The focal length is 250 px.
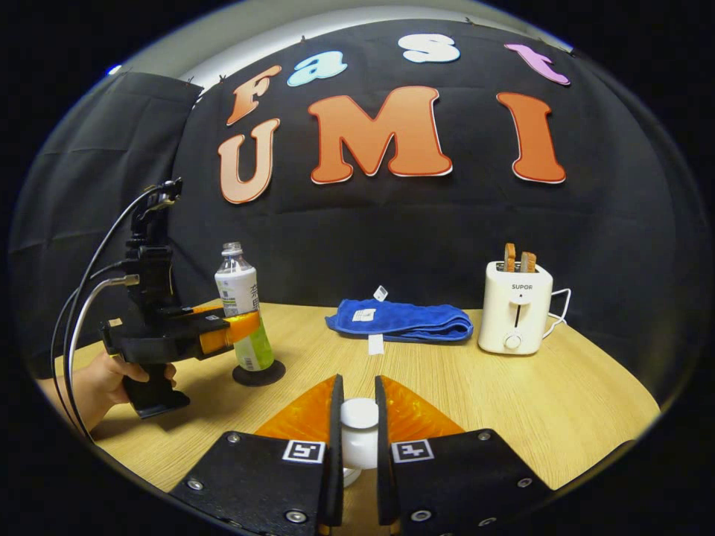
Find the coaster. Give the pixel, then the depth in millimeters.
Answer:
[259,374], 337 millimeters

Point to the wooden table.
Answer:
[548, 402]

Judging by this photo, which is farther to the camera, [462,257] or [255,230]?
[255,230]

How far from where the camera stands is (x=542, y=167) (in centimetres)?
38.6

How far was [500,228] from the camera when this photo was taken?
1.579ft

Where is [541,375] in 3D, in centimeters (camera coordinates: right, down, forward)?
(29.1, 18.9, 25.2)

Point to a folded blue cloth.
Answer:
(402, 323)

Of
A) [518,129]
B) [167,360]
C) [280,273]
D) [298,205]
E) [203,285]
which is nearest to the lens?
[167,360]

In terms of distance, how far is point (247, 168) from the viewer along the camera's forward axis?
0.642m

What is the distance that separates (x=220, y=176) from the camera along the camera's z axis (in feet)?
2.223

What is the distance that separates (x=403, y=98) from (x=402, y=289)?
0.585 m

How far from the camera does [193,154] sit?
2.333 feet

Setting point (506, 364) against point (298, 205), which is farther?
point (298, 205)

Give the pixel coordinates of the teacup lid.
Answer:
(359,420)

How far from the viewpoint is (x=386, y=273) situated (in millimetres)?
613

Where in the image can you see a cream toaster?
(515, 316)

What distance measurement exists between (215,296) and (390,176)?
770 millimetres

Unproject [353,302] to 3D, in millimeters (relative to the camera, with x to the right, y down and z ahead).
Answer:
(-11, 107, 638)

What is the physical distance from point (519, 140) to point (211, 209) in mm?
977

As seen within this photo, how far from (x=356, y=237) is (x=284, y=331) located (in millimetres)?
323

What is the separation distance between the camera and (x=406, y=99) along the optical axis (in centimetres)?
45.5

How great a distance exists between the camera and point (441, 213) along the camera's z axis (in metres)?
0.523
